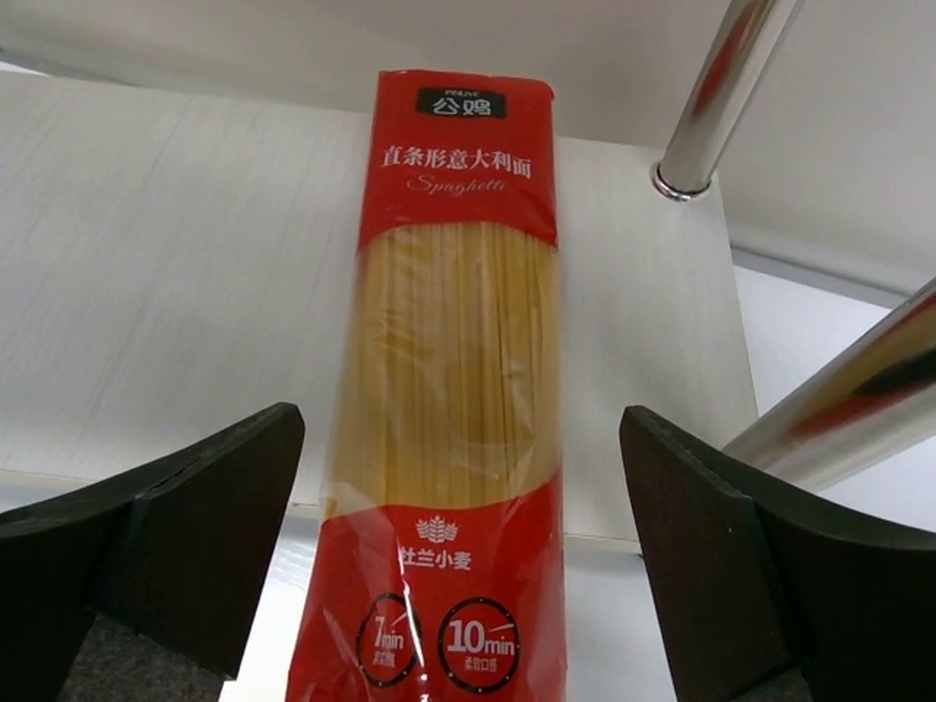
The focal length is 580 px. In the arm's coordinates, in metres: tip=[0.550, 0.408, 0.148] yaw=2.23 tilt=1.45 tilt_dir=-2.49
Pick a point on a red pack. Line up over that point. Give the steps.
Red pack: pixel (433, 603)
Spot straight below the gripper: (457, 459)
Error right in the picture ≈ -0.006 m
Error up in the picture ≈ -0.040 m
Picture right, in the arm's axes = (cos(yaw), sin(yaw)) = (cos(2.23), sin(2.23)) = (-0.612, 0.790)
Picture up, in the arm's axes = (-sin(yaw), cos(yaw)) = (-0.790, -0.612)
Move = error right × picture right + error up × picture up = -0.006 × (-0.612, 0.790) + (-0.040) × (-0.790, -0.612) = (0.035, 0.020) m
Target = tip + move = (0.550, 0.408) + (0.035, 0.020) = (0.585, 0.428) m
Distance to move = √(0.035² + 0.020²) = 0.040 m
Already lined up (within 0.02 m)? 0.040 ≥ 0.02, so no
